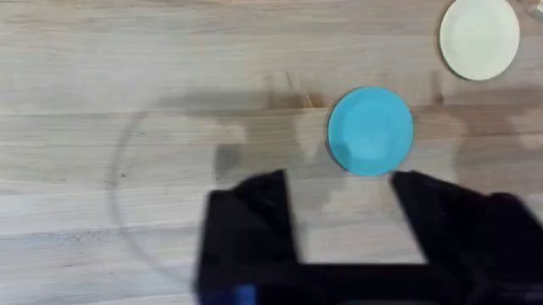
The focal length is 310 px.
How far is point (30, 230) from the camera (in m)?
0.362
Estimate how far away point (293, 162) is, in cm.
39.7
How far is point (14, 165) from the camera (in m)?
0.353
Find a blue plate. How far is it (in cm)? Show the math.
Position in the image: (370, 123)
Edge pixels: (370, 87), (370, 174)
Size in pixels = 174 - 87 = 87 px
Real size ≈ 11.3 cm
Distance from the camera = focal length · real size / size in pixels = 310 · 11.3 / 87 = 40.3 cm
